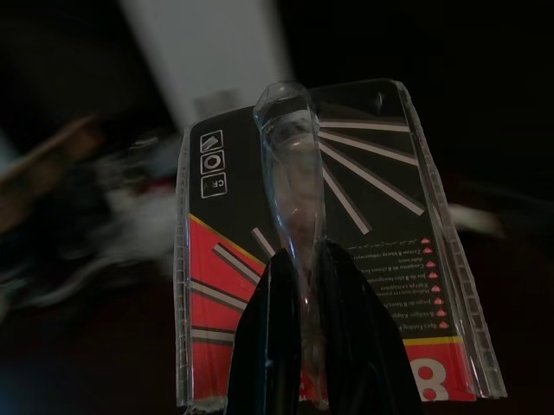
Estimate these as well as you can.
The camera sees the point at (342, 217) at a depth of 12.5 centimetres.
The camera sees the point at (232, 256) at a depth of 12.3 centimetres.
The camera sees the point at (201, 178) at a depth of 14.0 centimetres.
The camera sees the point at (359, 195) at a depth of 12.7 centimetres.
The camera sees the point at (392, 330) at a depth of 7.7 centimetres.
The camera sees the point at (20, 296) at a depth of 38.6 centimetres.
